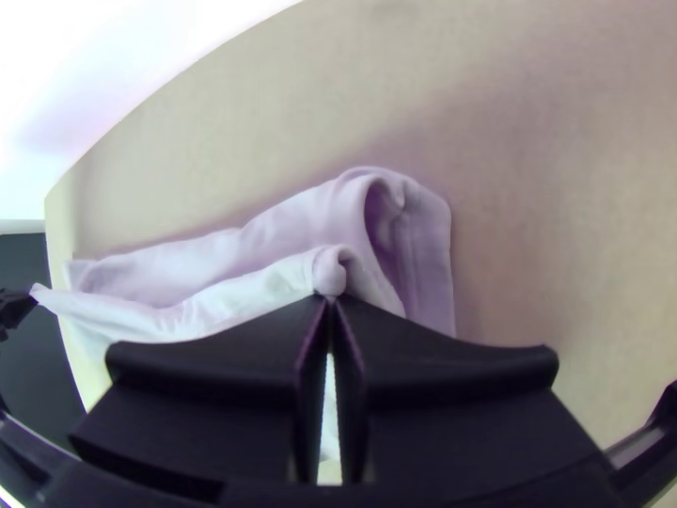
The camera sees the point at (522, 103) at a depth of 134 mm.
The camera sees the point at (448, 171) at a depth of 158 mm.
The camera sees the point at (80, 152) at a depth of 385 mm.
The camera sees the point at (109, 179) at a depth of 330 mm.
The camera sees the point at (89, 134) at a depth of 342 mm.
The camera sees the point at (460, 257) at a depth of 159 mm.
